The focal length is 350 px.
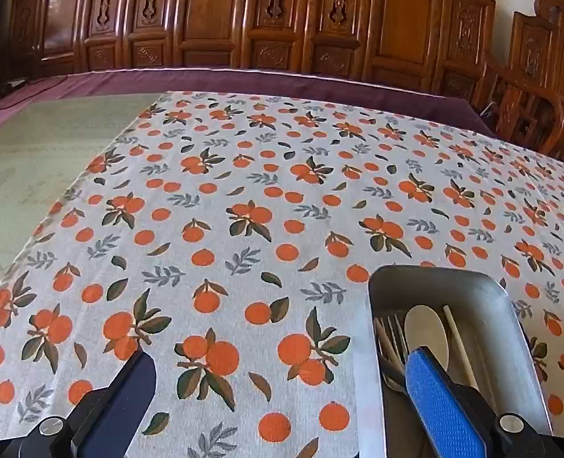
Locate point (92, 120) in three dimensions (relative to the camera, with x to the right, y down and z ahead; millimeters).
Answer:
(-335, -199, 538)

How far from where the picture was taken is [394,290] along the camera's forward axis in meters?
0.254

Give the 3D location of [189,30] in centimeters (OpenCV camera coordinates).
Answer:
(-34.6, -75.4, 113.7)

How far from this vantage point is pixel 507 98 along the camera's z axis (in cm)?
90.5

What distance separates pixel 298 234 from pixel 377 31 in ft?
3.553

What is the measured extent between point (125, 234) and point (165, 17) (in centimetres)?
117.7

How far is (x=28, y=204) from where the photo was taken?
0.355m

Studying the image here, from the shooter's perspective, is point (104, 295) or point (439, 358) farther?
point (104, 295)

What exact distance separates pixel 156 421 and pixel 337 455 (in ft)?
0.397

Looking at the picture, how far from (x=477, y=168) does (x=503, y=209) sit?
112mm

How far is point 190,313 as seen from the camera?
0.863 ft

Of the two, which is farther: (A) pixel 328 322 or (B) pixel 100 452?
(A) pixel 328 322

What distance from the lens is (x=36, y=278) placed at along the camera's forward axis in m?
0.273

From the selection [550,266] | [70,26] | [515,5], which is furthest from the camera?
[70,26]

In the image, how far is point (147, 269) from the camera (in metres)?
0.294

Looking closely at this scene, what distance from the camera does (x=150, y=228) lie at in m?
0.335

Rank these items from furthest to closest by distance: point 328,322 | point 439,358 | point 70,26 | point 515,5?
point 70,26 > point 515,5 > point 328,322 > point 439,358

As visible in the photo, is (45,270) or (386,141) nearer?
(45,270)

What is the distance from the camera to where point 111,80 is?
1073mm

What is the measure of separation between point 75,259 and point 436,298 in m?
0.329

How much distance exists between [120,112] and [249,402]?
0.554 meters

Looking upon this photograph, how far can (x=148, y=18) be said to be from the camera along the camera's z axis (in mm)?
1117

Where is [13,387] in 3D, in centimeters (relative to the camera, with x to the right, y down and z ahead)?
(-20.8, 11.7, 18.9)
